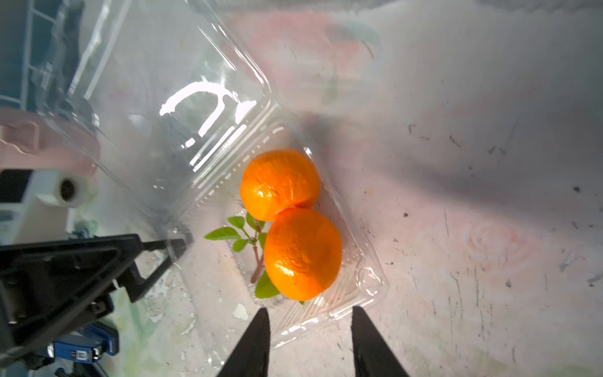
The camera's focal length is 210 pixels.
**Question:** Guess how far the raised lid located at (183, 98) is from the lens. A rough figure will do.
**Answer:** Close to 28 cm.

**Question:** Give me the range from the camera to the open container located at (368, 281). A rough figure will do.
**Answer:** The open container located at (368, 281) sits about 18 cm away.

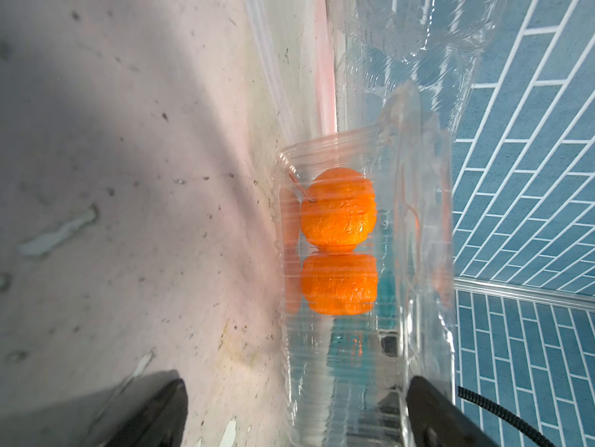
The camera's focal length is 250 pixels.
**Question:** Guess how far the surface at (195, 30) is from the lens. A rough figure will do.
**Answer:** Close to 8 cm.

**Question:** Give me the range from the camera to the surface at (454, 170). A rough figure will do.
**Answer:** The surface at (454, 170) sits about 53 cm away.

